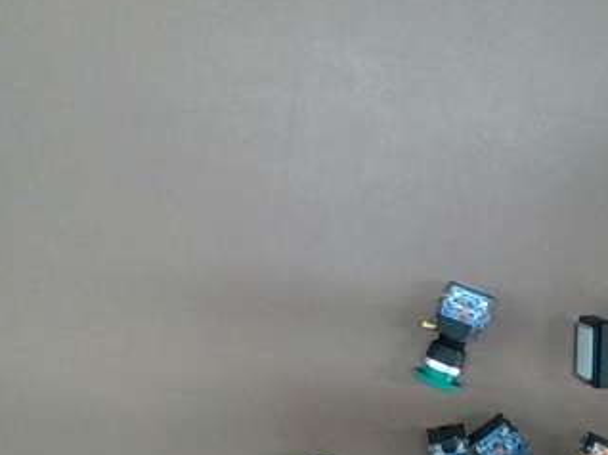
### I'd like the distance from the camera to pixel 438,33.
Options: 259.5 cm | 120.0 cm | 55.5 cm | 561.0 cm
55.5 cm

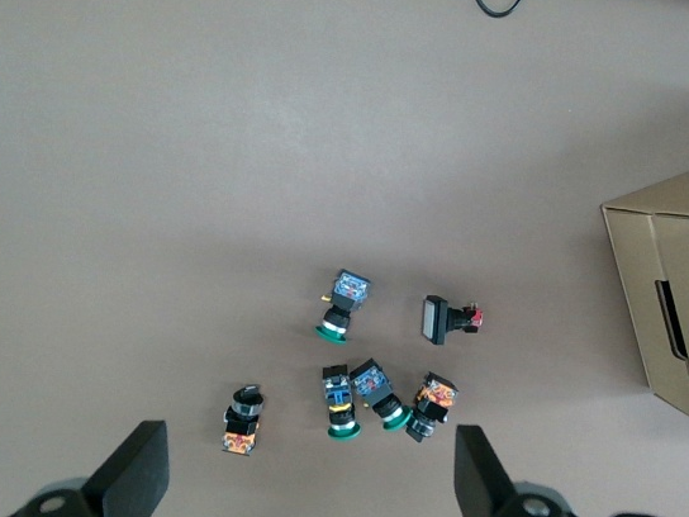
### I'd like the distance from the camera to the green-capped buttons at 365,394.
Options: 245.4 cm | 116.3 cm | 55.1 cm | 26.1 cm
55.1 cm

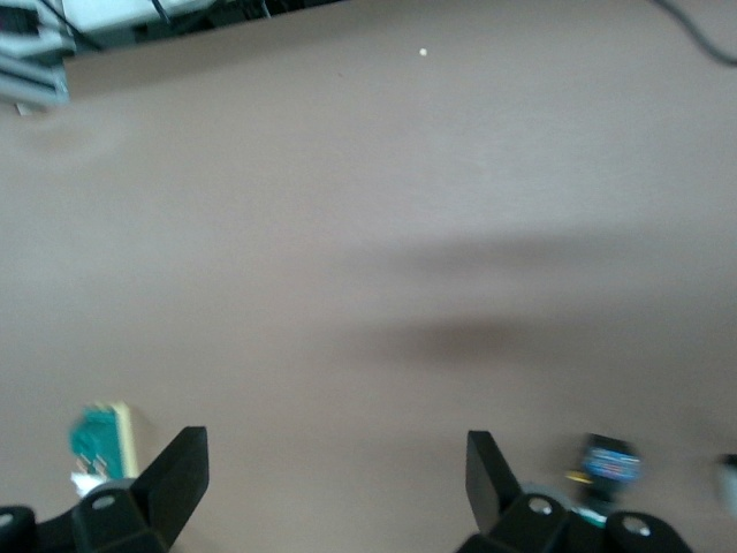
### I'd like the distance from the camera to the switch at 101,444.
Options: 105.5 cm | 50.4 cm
50.4 cm

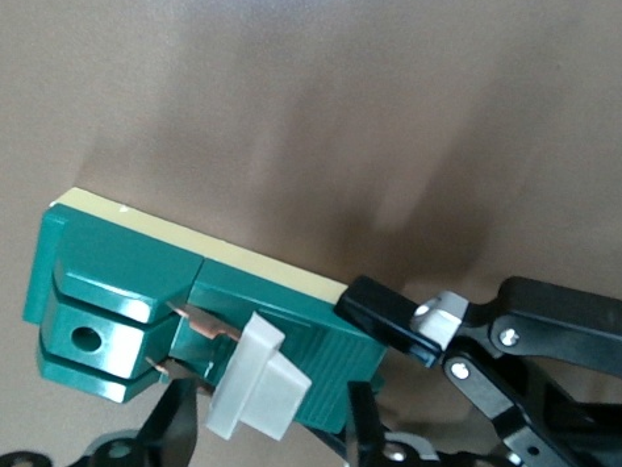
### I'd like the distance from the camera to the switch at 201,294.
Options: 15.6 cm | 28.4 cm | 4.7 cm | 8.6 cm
15.6 cm

